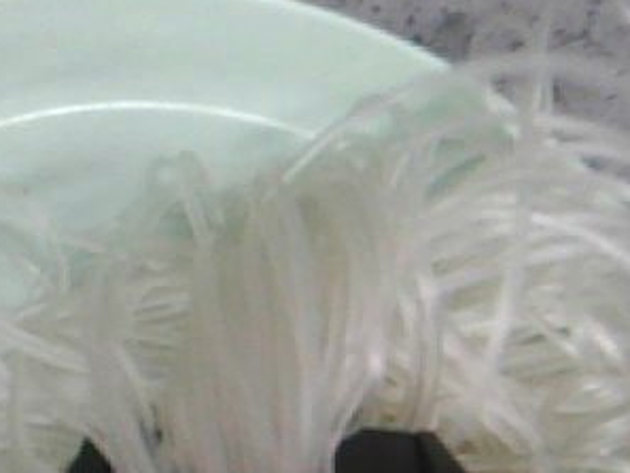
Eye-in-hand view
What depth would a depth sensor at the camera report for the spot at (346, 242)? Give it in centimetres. 13.1
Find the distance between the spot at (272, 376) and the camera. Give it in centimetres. 11.0
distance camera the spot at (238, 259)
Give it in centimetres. 12.4
